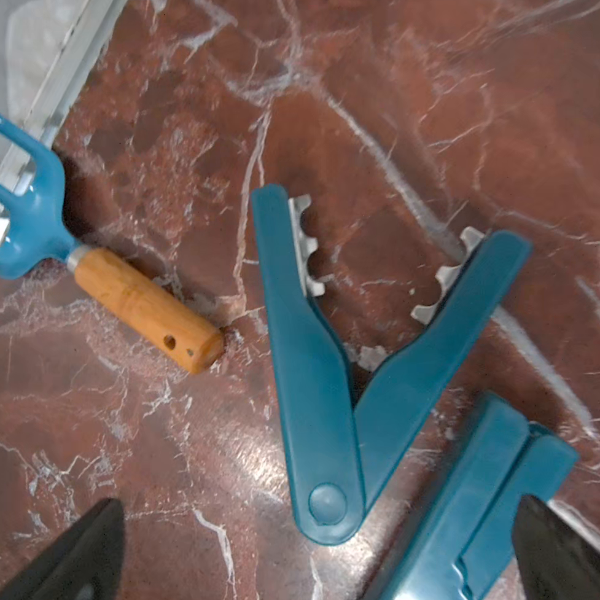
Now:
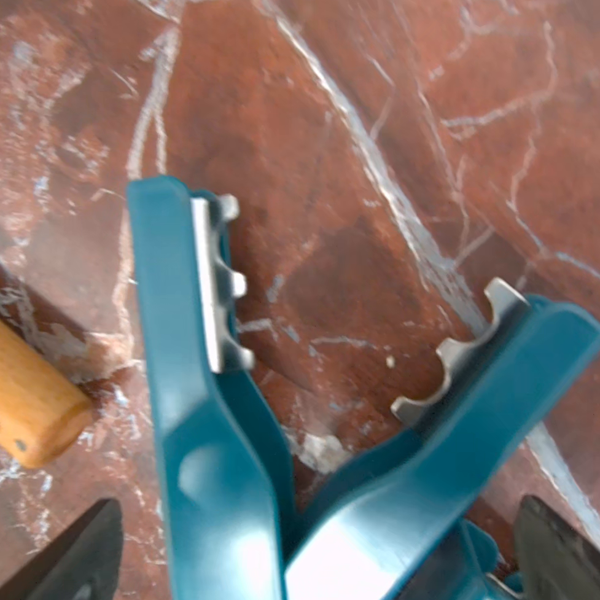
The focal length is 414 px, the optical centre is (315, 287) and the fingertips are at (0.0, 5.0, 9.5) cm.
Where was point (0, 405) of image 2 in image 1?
[176, 330]
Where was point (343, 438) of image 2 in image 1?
[386, 346]
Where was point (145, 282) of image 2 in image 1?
[261, 250]
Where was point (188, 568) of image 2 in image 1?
[294, 417]
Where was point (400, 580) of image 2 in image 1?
[426, 413]
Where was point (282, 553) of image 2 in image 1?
[351, 402]
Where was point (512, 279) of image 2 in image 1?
[480, 229]
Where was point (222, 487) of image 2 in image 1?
[314, 362]
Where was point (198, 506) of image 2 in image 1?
[300, 375]
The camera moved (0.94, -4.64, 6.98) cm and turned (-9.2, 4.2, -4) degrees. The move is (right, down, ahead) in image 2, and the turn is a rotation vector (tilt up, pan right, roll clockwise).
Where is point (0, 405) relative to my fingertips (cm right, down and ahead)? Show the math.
In image 1: (176, 330)
Lens distortion: small
Without the rotation = (176, 330) rotated by (9.2, -4.2, 4) degrees = (141, 252)
Disparity in y = 252 - 405 = -153 px
Pixels from centre = 252 - 287 = -35 px
Depth = (focal length * move down - pixels from centre * move ahead) / disparity = (414 * (-4.64) - (-35) * 6.98) / (-153) = (-1920.96 - (-244.3)) / (-153) = -1676.66 / (-153) = 11.0 cm
Right of the camera ~ -8.4 cm
Down from the camera ~ 2.9 cm
From the fingertips = (right, down, depth) - fingertips = (-8.4, 2.9, 11.0) - (0.0, 5.0, 9.5) = (-8.4, -2.1, 1.5) cm
Is that point where the fingertips would close? no
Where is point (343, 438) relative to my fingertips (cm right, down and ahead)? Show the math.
In image 1: (386, 346)
Lens distortion: small
Without the rotation = (386, 346) rotated by (9.2, -4.2, 4) degrees = (353, 283)
Disparity in y = 283 - 438 = -155 px
Pixels from centre = 283 - 287 = -4 px
Depth = (focal length * move down - pixels from centre * move ahead) / disparity = (414 * (-4.64) - (-4) * 6.98) / (-155) = (-1920.96 - (-27.92)) / (-155) = -1893.04 / (-155) = 12.2 cm
Right of the camera ~ 0.8 cm
Down from the camera ~ 4.2 cm
From the fingertips = (right, down, depth) - fingertips = (0.8, 4.2, 12.2) - (0.0, 5.0, 9.5) = (0.8, -0.8, 2.7) cm
Is that point where the fingertips would close? no
